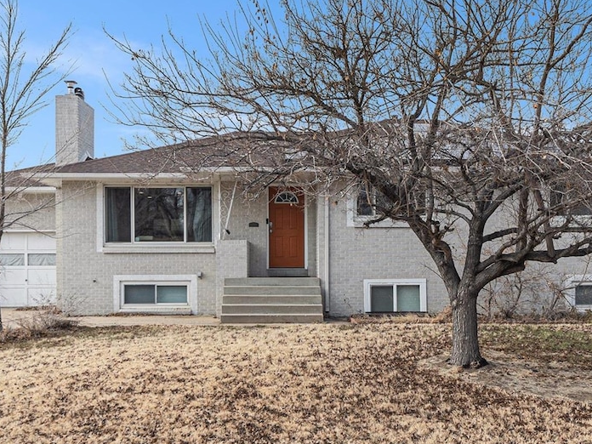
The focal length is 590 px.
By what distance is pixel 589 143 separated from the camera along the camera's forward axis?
559cm

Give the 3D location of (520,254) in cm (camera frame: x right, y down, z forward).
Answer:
(262, 38, 677)

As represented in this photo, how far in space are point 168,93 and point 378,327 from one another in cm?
613

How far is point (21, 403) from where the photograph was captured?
253 inches

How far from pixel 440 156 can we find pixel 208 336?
528 cm

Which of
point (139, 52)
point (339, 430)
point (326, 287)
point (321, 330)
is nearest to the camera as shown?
point (339, 430)

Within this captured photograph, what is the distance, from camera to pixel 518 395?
6.48 meters

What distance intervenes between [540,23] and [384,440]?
4.58 meters

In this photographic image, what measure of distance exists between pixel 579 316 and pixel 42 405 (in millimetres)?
10194

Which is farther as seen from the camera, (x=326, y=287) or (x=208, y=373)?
(x=326, y=287)

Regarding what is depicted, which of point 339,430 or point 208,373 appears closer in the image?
point 339,430

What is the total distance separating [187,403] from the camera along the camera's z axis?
6314 mm

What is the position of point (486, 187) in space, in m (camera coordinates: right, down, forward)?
(2.17, -0.39, 6.60)

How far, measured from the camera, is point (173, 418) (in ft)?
19.4

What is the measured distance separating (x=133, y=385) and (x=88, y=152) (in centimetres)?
1042

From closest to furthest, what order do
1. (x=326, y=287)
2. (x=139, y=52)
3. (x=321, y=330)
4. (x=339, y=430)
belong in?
1. (x=339, y=430)
2. (x=139, y=52)
3. (x=321, y=330)
4. (x=326, y=287)

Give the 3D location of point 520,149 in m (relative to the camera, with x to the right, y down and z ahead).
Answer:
(2.02, -0.65, 5.18)

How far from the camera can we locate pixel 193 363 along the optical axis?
26.1 feet

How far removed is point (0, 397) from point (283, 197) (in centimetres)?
793

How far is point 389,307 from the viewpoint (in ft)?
42.2

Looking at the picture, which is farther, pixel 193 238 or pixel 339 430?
pixel 193 238

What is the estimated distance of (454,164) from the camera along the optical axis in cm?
632

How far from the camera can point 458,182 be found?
6537mm
